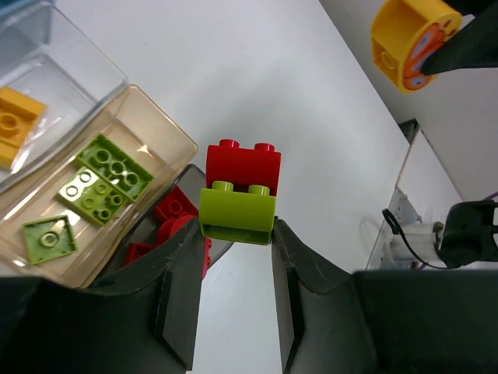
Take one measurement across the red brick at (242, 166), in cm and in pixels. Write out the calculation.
Actual span ≈ 3.2 cm
Opposite edges: (206, 162), (279, 170)
Span in the image = √((279 − 206)² + (170 − 162)²) = 73 px
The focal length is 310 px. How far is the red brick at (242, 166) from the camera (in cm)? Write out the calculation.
Distance = focal length × actual span / span in the image = 310 × 3.2 / 73 = 13.6 cm
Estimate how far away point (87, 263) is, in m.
0.263
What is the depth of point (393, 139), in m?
0.640
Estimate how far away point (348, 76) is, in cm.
58.3
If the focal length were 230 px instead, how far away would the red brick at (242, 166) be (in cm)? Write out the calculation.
Distance = focal length × actual span / span in the image = 230 × 3.2 / 73 = 10.1 cm
